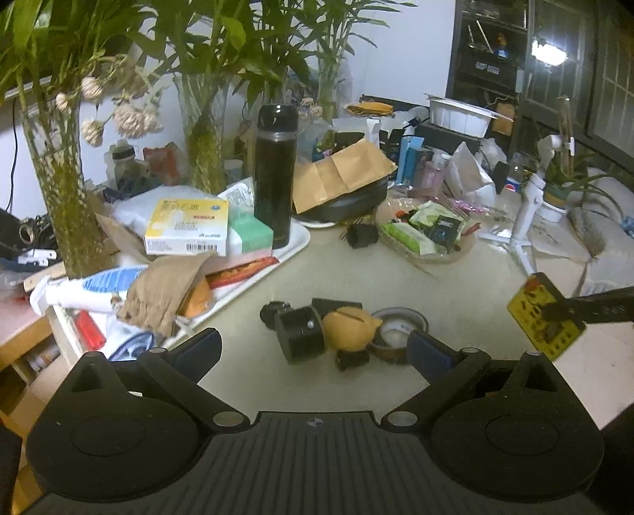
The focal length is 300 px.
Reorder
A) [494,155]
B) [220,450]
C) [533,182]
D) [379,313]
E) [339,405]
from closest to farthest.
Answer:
[220,450] → [339,405] → [379,313] → [533,182] → [494,155]

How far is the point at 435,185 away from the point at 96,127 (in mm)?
777

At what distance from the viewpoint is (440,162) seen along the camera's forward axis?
2.377 feet

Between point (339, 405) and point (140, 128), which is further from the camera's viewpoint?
point (339, 405)

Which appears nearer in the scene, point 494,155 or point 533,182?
point 533,182

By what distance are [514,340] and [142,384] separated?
47.1 centimetres

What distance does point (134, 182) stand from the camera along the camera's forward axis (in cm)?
61.5

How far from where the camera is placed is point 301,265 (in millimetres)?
481

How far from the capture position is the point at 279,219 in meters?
0.480

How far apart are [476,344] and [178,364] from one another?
1.280 feet

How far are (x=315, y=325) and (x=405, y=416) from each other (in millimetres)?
242

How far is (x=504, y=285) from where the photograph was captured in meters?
0.479

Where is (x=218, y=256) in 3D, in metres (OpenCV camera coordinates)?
(-0.134, -0.011, 0.397)

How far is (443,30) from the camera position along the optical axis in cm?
96.7

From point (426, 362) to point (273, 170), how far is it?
386mm

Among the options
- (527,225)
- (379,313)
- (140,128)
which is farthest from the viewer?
(527,225)

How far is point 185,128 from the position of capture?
1.387 feet

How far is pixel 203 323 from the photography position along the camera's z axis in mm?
357

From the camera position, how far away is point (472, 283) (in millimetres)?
477

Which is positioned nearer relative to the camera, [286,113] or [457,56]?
[286,113]

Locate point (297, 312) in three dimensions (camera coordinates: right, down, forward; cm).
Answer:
(-1.8, 5.1, 31.0)

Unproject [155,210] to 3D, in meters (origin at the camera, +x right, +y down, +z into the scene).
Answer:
(-0.226, -0.077, 0.372)

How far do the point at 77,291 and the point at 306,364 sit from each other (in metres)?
0.325
